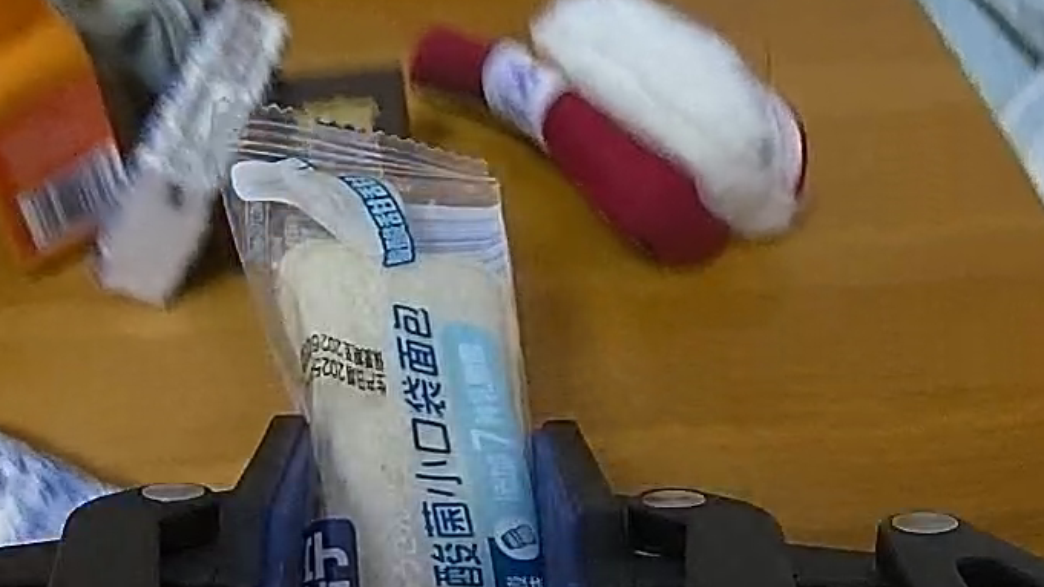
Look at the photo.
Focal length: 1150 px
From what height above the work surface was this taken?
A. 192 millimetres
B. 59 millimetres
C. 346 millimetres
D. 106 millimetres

A

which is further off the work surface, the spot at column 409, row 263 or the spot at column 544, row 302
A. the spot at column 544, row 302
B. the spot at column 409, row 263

B

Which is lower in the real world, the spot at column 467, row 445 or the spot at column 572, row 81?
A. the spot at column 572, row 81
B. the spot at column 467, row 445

A

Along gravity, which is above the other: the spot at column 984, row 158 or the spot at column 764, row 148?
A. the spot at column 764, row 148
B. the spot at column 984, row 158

A

